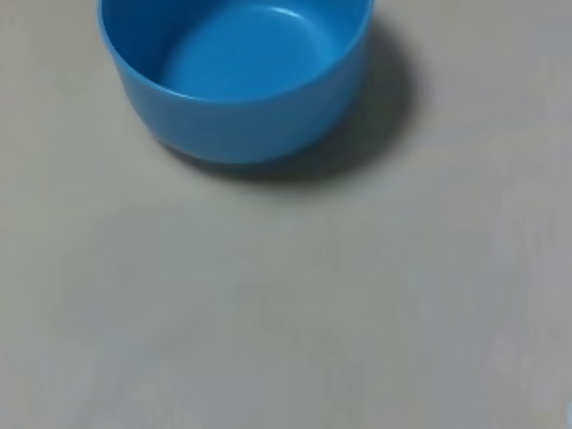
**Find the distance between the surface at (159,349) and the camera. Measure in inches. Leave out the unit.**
15.4

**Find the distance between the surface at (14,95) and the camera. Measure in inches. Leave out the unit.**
18.2

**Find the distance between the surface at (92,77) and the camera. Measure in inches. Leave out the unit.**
18.3

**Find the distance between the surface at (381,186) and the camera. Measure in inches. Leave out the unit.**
16.9

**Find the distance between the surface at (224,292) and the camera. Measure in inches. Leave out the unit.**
15.9

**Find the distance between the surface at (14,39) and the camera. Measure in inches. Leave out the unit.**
18.9

